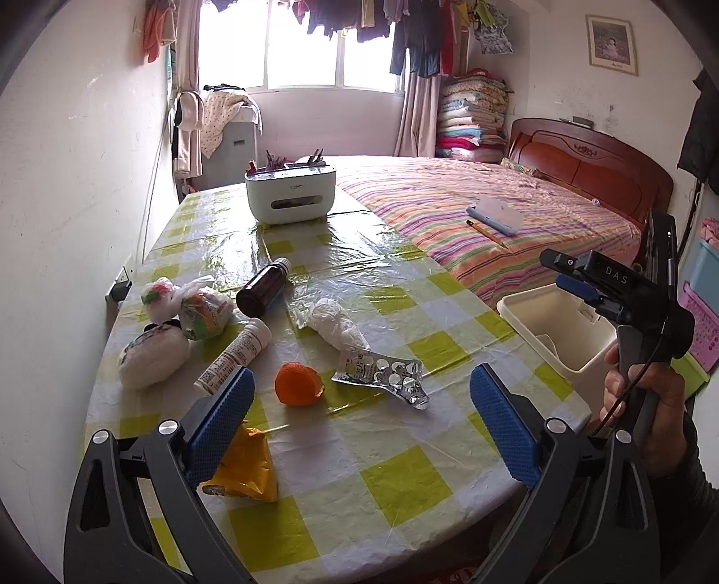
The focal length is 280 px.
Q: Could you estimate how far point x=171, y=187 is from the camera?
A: 49.6 inches
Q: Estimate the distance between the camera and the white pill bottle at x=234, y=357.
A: 9.9 inches
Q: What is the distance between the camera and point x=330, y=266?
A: 18.1 inches
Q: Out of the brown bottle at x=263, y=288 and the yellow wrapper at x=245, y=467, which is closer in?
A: the yellow wrapper
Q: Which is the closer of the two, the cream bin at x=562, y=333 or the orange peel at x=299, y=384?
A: the orange peel
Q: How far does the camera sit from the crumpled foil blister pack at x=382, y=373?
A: 10.2 inches
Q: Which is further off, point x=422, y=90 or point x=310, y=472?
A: point x=422, y=90
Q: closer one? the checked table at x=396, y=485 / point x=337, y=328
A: the checked table at x=396, y=485
